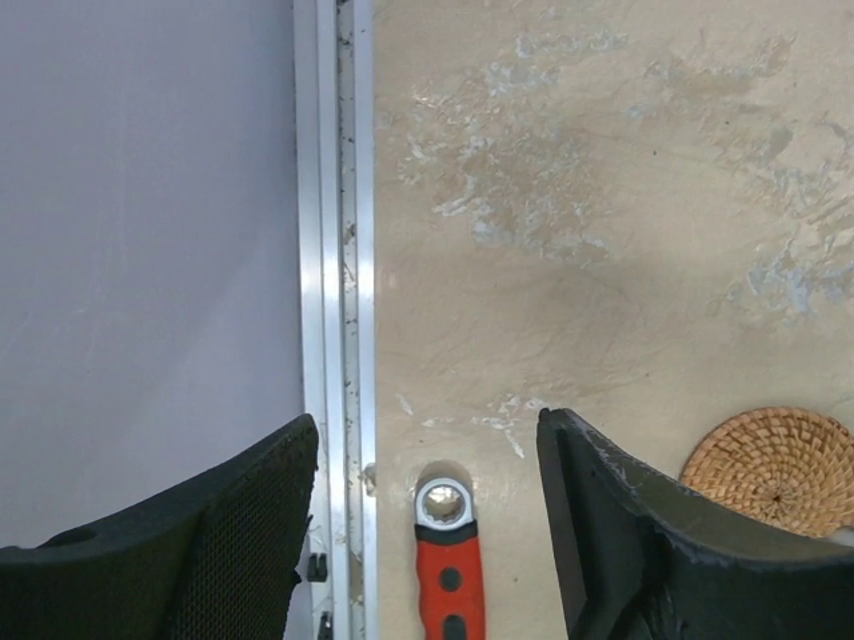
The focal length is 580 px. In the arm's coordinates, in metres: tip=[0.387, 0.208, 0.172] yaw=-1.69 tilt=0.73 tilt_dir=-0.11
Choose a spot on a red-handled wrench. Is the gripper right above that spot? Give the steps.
Red-handled wrench: pixel (451, 594)
Going straight down, the gripper lands at: (452, 344)
Gap right in the picture ≈ 0.000 m
Gap up in the picture ≈ -0.134 m
Picture right, in the arm's axes = (cos(yaw), sin(yaw)) = (cos(-1.69), sin(-1.69)) = (-0.119, -0.993)
Picture up, in the arm's axes = (-sin(yaw), cos(yaw)) = (0.993, -0.119)
Move = gap right × picture right + gap up × picture up = 0.000 × (-0.119, -0.993) + (-0.134) × (0.993, -0.119) = (-0.133, 0.016) m
Goal = tip + move = (0.387, 0.208) + (-0.133, 0.016) = (0.254, 0.224) m
Length of the move = √((-0.133)² + 0.016²) = 0.134 m
Lined up (within 0.02 m)? 0.134 ≥ 0.02, so no
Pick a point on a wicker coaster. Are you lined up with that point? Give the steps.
Wicker coaster: pixel (777, 466)
Going straight down, the gripper lands at: (452, 344)
Gap right in the picture ≈ 0.176 m
Gap up in the picture ≈ -0.066 m
Picture right, in the arm's axes = (cos(yaw), sin(yaw)) = (cos(-1.69), sin(-1.69)) = (-0.119, -0.993)
Picture up, in the arm's axes = (-sin(yaw), cos(yaw)) = (0.993, -0.119)
Move = gap right × picture right + gap up × picture up = 0.176 × (-0.119, -0.993) + (-0.066) × (0.993, -0.119) = (-0.086, -0.167) m
Goal = tip + move = (0.387, 0.208) + (-0.086, -0.167) = (0.301, 0.041) m
Length of the move = √((-0.086)² + (-0.167)²) = 0.188 m
Lined up (within 0.02 m)? 0.188 ≥ 0.02, so no
